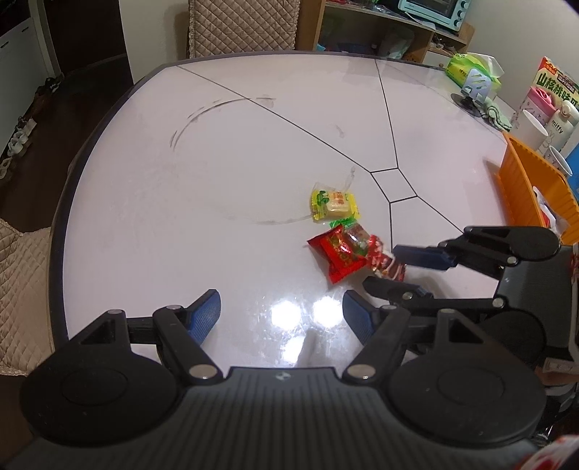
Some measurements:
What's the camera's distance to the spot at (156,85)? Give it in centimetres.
It's roughly 36.7 cm from the lens.

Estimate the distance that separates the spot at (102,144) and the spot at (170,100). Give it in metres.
0.120 m

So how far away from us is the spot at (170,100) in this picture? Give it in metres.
I'd estimate 0.342 m.

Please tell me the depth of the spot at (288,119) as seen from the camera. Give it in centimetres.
Its depth is about 33.7 cm.

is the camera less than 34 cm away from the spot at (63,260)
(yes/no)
Yes

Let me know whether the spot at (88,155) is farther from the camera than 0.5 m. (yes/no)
No

